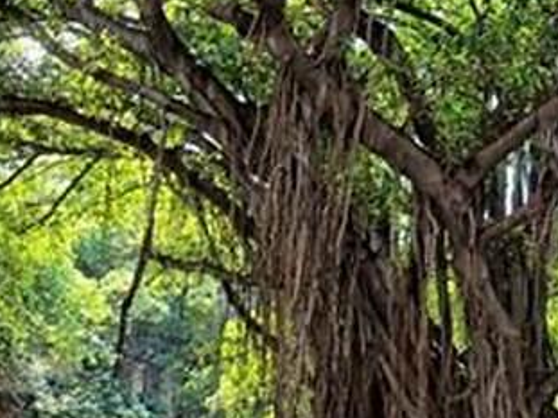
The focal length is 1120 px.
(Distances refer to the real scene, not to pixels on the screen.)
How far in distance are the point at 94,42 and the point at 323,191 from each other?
161 centimetres

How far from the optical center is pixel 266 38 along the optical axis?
13.6ft

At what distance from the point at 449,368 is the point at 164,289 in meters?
4.41

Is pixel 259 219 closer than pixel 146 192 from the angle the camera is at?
Yes

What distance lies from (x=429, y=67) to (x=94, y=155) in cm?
251

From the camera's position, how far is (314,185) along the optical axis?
4.30 meters

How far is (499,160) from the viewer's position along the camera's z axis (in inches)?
182

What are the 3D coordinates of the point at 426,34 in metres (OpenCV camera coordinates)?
(0.74, -0.88, 5.62)

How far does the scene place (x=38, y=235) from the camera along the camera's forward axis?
8662 mm

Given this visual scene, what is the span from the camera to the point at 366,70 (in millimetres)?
4672

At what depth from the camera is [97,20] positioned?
15.4 feet

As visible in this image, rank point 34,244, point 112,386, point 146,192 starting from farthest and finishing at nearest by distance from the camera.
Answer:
point 112,386, point 34,244, point 146,192

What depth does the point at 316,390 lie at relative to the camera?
15.7ft

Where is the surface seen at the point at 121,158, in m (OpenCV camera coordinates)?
(-0.95, -0.31, 6.92)

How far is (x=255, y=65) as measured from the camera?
4954 mm

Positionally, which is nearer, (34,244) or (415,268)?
(415,268)

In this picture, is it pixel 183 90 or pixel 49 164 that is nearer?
pixel 183 90

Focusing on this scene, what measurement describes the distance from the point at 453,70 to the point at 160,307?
36.5 feet

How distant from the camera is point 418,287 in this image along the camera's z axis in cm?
497

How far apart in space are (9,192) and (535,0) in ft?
15.5

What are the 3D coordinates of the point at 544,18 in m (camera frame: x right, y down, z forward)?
(1.06, -0.76, 4.41)

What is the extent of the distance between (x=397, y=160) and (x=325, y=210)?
1.43 feet

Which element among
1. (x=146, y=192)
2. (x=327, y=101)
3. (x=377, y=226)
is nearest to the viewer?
(x=327, y=101)
